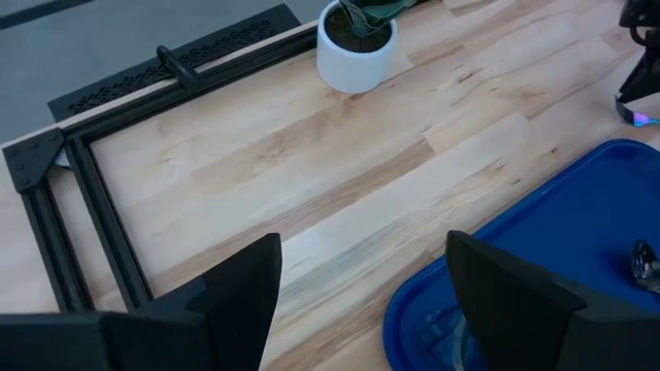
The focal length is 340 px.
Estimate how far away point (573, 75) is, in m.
0.506
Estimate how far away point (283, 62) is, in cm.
47.0
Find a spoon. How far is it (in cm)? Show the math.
Location: (642, 256)
Opposite edges: (645, 242), (645, 289)
Size in the image = 289 - 242 = 47 px
Physical size ≈ 5.5 cm
Depth = focal length × physical size / size in the image = 340 × 5.5 / 47 = 39.8 cm
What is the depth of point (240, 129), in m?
0.431
